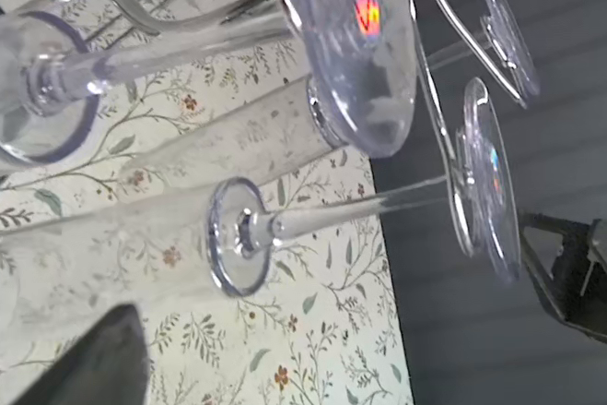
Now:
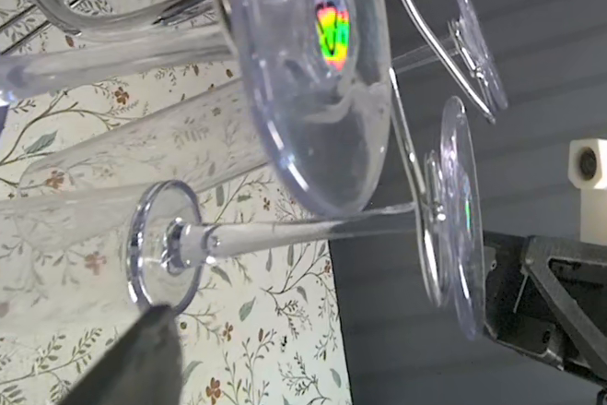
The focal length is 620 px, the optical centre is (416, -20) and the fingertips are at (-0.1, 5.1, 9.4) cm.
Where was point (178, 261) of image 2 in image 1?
[249, 245]
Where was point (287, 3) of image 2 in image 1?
out of view
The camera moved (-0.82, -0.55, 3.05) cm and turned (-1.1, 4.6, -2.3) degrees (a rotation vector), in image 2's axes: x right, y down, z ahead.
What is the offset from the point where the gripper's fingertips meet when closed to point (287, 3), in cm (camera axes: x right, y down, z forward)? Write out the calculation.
In image 1: out of view, so can't triangulate
Estimated depth: about 11.2 cm
Right of the camera = (x - centre x) * depth / focal length = (287 - 416) * 11.2 / 620 = -2.3 cm
Down from the camera = (y - centre y) * depth / focal length = (3 - (-20)) * 11.2 / 620 = 0.4 cm
From the fingertips = (right, down, depth) - fingertips = (-2.3, 0.4, 11.2) - (-0.1, 5.1, 9.4) = (-2.2, -4.7, 1.8) cm
Between the fingers? no
